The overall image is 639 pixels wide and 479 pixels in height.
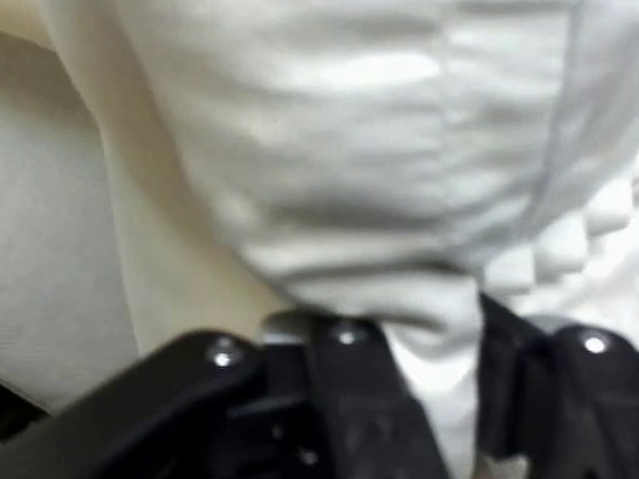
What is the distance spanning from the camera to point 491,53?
0.117m

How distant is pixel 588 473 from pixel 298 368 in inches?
1.53

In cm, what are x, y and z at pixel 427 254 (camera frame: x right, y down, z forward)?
(1.5, 0.2, 13.2)

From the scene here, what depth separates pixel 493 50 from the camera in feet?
0.385

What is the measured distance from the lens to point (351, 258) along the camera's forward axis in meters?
0.130

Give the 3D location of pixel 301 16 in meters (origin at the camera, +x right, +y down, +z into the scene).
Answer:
(-0.002, -0.028, 0.112)

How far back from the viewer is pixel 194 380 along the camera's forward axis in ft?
0.376

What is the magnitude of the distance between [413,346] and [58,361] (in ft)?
1.660

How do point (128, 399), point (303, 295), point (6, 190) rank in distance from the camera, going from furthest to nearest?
point (6, 190)
point (303, 295)
point (128, 399)

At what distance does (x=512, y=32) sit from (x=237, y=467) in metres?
0.068

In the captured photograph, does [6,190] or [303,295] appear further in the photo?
[6,190]

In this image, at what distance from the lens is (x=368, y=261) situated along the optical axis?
0.428 ft

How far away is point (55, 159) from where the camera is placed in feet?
1.851

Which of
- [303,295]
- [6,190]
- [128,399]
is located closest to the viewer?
[128,399]

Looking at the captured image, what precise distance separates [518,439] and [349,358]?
0.091 ft

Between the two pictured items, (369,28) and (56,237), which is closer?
(369,28)

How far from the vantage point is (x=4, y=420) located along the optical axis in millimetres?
900

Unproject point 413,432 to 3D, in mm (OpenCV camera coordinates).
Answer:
(10, 21, 101)

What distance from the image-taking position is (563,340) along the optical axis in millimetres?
130

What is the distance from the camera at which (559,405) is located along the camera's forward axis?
4.28 inches

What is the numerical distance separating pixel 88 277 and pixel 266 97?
1.614ft

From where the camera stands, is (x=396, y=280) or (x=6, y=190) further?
(x=6, y=190)

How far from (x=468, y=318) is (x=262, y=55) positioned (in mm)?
53
